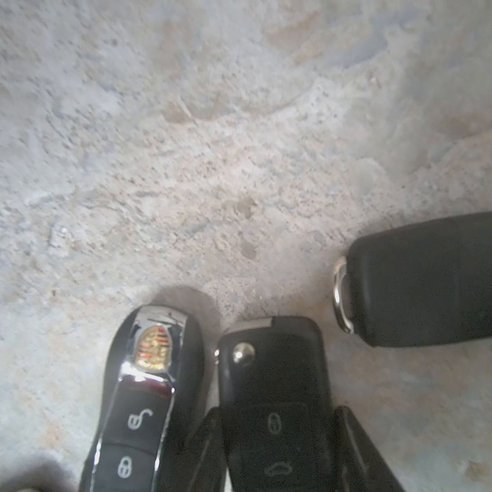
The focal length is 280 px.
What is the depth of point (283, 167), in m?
0.094
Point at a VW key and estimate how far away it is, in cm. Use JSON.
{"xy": [463, 276], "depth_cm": 7.7}
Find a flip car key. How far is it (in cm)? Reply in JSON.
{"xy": [274, 370], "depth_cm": 8.2}
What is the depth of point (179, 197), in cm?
9.6
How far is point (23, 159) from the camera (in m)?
0.095
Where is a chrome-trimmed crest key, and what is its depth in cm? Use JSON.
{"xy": [148, 396], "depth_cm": 8.6}
